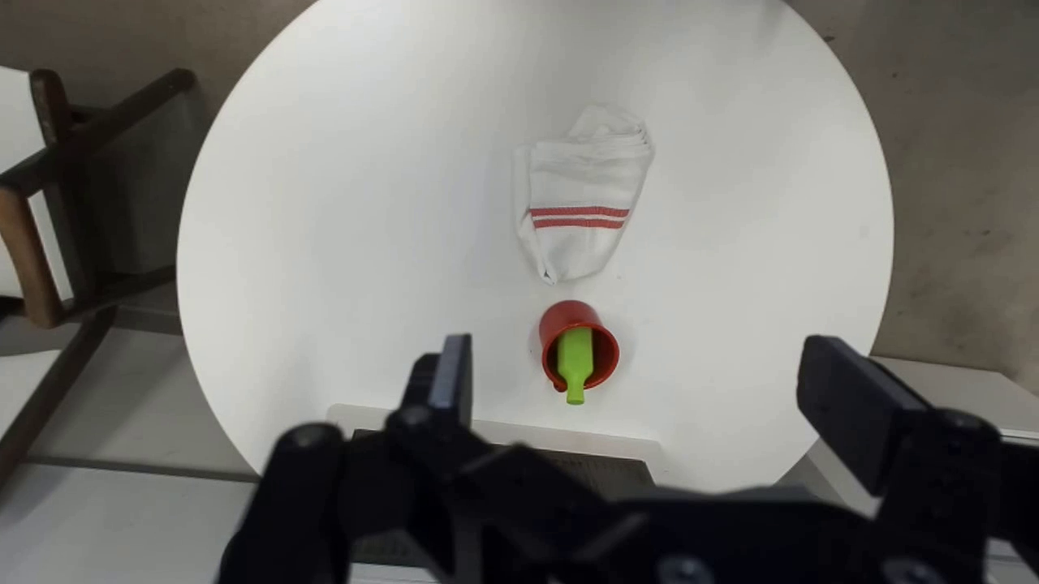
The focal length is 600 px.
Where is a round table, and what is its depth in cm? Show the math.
Location: (341, 242)
Endpoints: (178, 245), (892, 245)
Apparent size = 892 - 178 = 714 px
Real size ≈ 88.8 cm
Distance = focal length × real size / apparent size = 600 × 88.8 / 714 = 74.6 cm
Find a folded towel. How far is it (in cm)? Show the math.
Location: (579, 186)
Endpoints: (517, 233), (654, 154)
Apparent size = √((654 - 517)² + (233 - 154)²) = 158 px
Real size ≈ 18.2 cm
Distance = focal length × real size / apparent size = 600 × 18.2 / 158 = 69.1 cm
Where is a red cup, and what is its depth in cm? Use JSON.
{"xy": [567, 316], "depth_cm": 72.2}
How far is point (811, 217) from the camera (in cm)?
74.7
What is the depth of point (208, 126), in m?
1.389
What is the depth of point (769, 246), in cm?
75.8
